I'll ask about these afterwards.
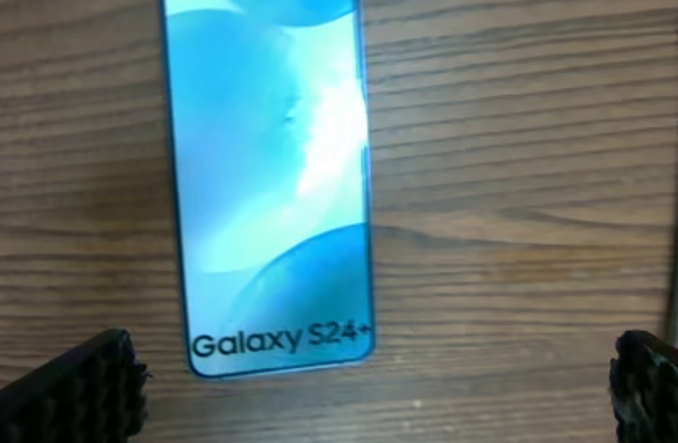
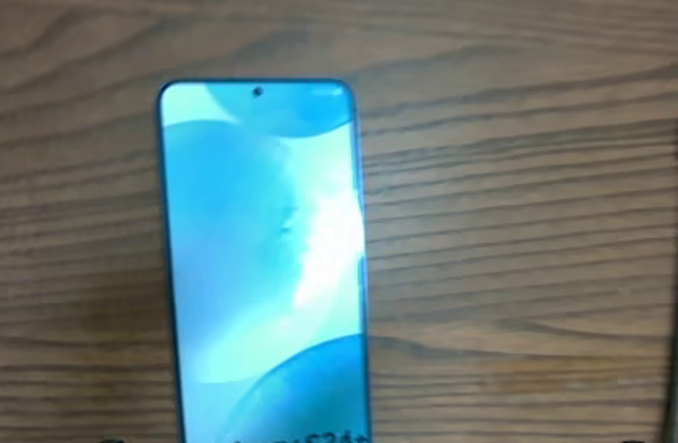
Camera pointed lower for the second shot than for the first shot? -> No
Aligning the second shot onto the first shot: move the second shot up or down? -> Up
